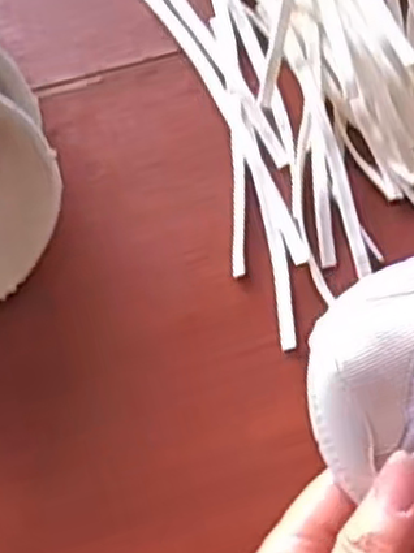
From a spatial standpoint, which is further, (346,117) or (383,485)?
(346,117)

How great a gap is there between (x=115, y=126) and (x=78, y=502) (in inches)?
6.96

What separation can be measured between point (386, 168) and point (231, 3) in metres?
0.12

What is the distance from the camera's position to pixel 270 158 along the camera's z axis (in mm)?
426

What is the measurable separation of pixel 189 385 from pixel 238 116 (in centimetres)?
13.1

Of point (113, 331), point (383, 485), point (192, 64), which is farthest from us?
point (192, 64)

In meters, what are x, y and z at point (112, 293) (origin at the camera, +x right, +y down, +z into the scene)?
(-0.042, 0.008, 0.413)

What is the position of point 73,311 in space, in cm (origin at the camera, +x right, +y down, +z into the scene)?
(-5.8, 1.6, 41.1)

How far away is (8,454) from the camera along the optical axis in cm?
39.2

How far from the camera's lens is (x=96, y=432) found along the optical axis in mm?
392

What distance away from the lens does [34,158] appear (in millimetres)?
403

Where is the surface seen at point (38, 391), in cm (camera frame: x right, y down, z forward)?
(-7.2, 4.9, 40.0)

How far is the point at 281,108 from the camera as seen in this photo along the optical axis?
1.419 ft

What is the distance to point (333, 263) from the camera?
16.07 inches

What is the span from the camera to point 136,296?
0.41 m

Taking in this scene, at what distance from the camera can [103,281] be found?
41.5 cm

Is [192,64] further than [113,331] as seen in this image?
Yes

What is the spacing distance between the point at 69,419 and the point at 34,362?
31mm

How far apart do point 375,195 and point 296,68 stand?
73mm

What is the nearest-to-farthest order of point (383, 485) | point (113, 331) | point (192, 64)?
1. point (383, 485)
2. point (113, 331)
3. point (192, 64)

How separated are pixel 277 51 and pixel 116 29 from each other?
8.7 centimetres

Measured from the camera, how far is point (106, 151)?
0.44m
